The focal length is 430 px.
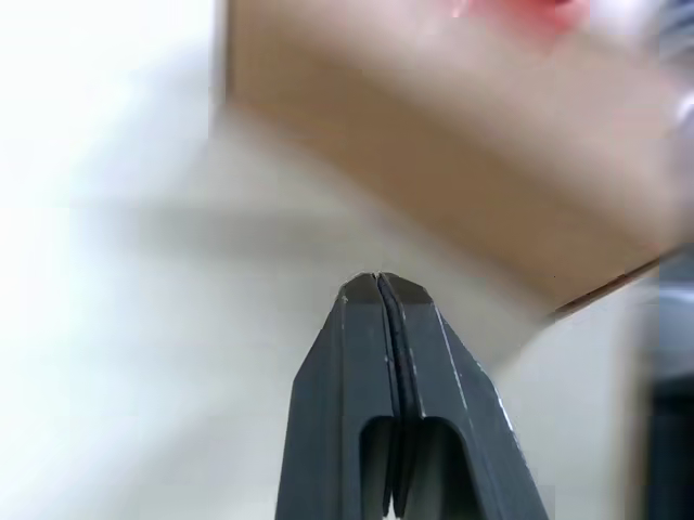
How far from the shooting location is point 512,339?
0.462 feet

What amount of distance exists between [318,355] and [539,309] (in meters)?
0.107

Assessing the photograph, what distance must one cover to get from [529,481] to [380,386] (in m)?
0.022

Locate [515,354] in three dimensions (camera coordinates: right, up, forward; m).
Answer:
(0.056, -0.031, 0.139)

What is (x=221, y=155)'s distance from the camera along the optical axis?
0.508 feet

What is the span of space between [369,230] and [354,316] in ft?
0.270

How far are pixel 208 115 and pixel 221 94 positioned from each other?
0.011m

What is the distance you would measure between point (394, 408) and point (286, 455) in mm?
16

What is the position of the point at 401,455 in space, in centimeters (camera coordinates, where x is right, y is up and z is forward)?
(0.8, -2.8, 6.1)

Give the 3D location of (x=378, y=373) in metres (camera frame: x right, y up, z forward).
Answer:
(0.005, -0.016, 0.061)

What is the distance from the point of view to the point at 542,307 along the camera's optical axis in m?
0.147

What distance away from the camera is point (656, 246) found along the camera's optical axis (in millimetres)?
115

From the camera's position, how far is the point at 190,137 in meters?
0.156

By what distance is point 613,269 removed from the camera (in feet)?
0.408

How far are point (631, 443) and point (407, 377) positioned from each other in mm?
119

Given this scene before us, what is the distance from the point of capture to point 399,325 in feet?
0.228

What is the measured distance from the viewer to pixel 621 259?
4.74 inches

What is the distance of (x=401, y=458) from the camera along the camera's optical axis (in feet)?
0.201
